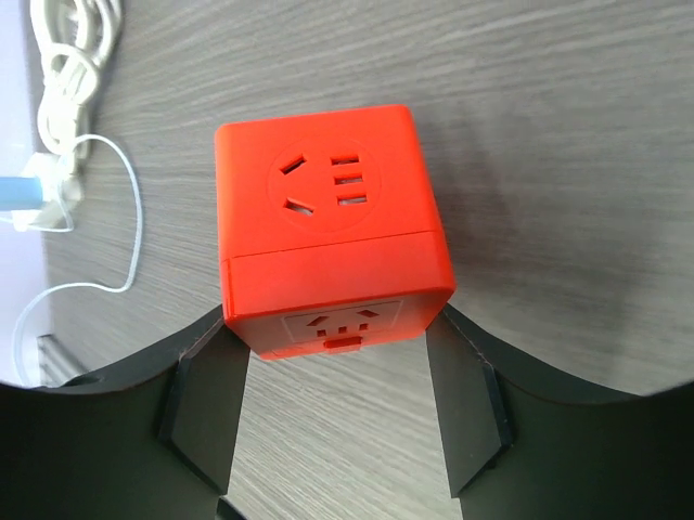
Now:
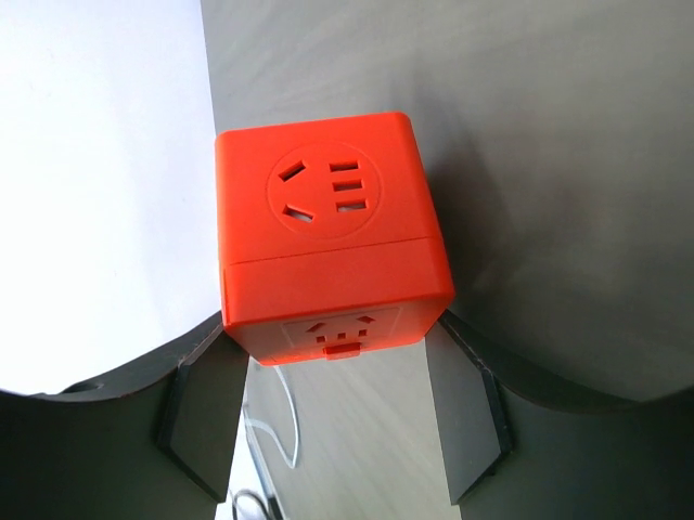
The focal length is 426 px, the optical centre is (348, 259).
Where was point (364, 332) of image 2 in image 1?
moved
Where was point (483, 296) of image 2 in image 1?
moved
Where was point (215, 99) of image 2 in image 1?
out of view
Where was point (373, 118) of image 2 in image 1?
moved
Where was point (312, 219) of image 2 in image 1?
moved
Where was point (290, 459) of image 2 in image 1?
[124, 286]
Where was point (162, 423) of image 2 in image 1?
on the gripper
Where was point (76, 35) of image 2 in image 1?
out of view
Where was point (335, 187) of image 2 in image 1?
moved
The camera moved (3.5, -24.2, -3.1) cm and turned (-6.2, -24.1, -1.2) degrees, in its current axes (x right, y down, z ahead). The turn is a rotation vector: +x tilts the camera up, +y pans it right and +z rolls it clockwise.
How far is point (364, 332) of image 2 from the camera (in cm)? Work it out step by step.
Same point in image 1: it moved, so can't triangulate
Depth by eye ~ 12.5 cm
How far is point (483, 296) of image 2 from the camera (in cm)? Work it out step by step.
Same point in image 1: it moved, so can't triangulate
Depth by eye ~ 13.1 cm
